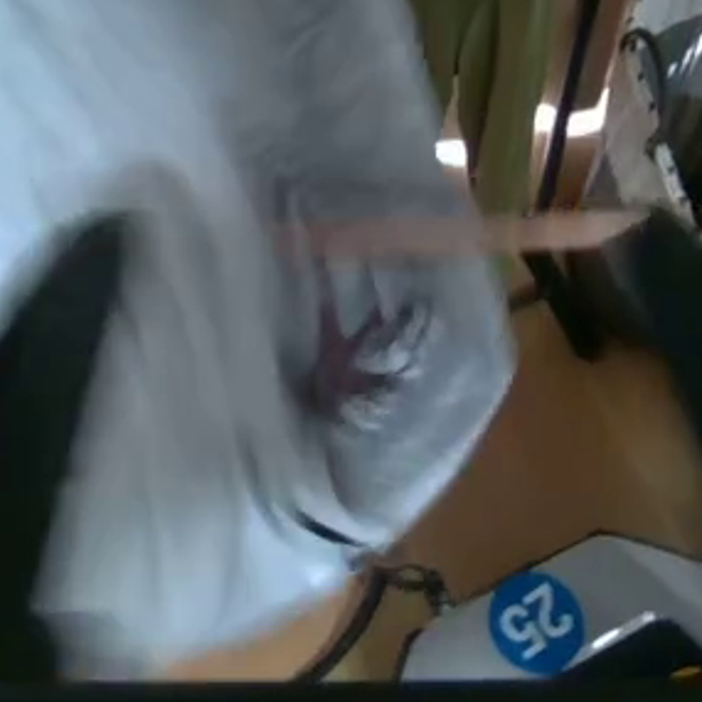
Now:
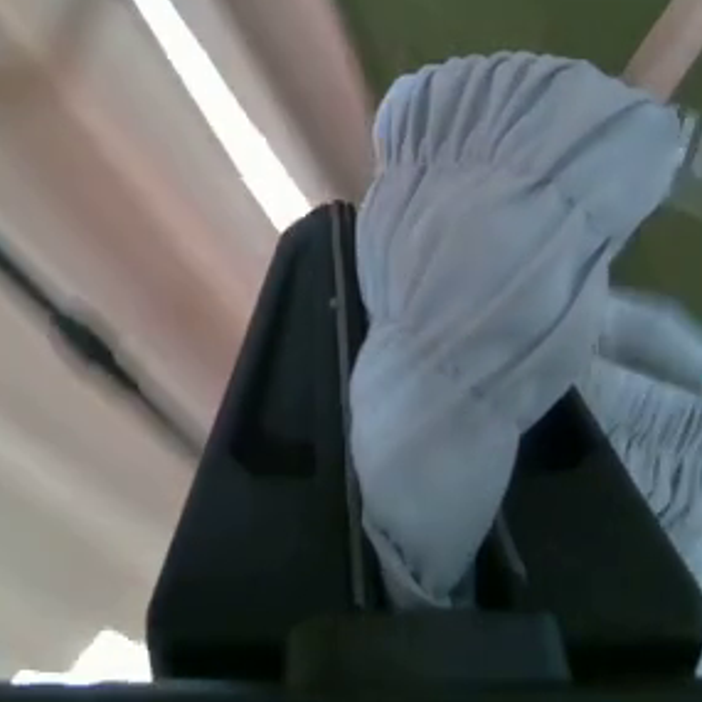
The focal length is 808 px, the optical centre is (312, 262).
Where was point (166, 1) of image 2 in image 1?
out of view
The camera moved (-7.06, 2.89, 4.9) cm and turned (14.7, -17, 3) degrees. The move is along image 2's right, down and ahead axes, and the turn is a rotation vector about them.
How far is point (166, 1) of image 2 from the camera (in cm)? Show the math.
Match in image 1: out of view, so can't triangulate
Depth by eye ~ 60.2 cm
